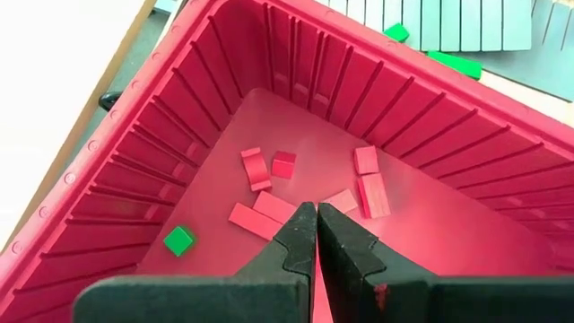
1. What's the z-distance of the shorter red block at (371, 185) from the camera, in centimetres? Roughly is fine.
Close to 43 centimetres.
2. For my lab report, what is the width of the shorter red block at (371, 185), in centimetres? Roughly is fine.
roughly 4 centimetres
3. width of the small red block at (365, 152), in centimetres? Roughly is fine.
Roughly 3 centimetres.
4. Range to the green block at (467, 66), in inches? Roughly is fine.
Close to 19 inches.
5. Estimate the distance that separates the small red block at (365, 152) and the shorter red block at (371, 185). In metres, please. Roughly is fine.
Somewhere around 0.05 metres.
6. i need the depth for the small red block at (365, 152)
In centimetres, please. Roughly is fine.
Looks like 43 centimetres.
